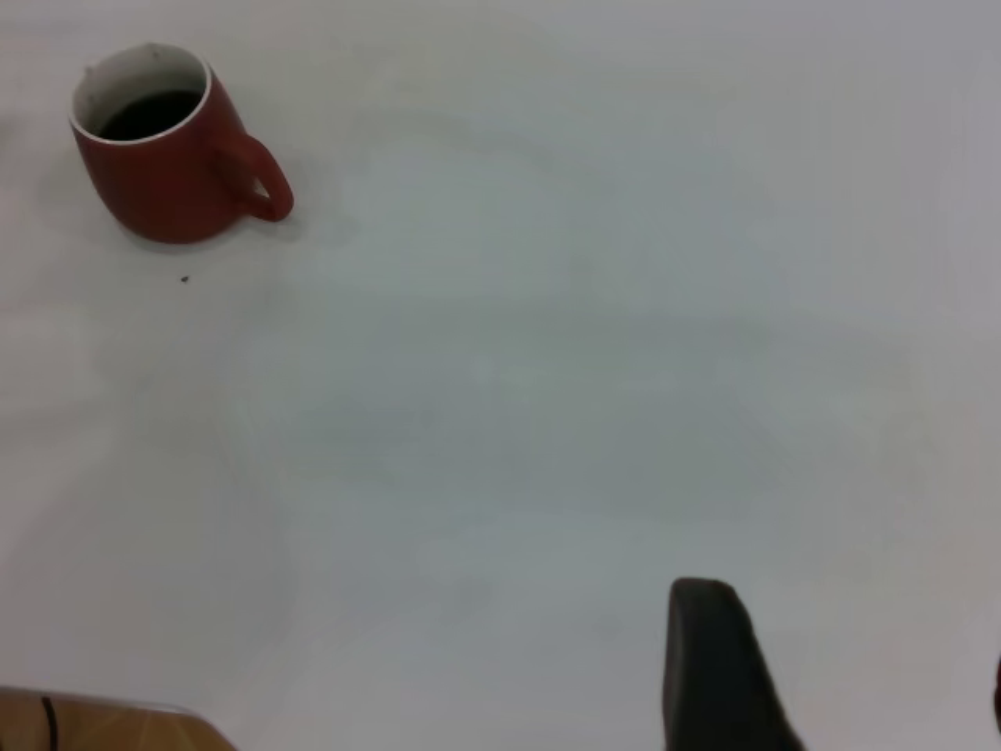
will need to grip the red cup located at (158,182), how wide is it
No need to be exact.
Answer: ~8 centimetres
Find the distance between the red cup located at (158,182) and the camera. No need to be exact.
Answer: ~48 centimetres
